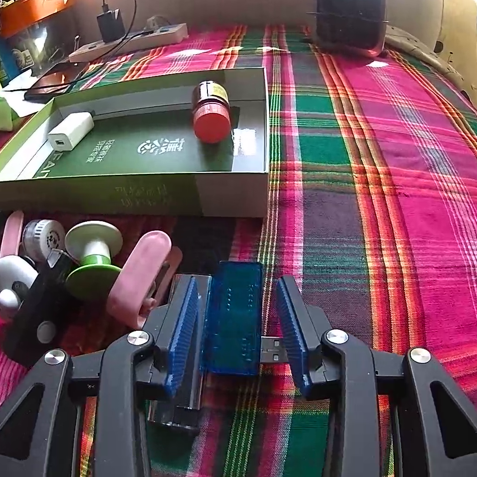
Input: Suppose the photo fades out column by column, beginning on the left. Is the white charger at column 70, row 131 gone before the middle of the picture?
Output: yes
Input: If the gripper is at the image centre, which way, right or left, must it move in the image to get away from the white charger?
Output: right
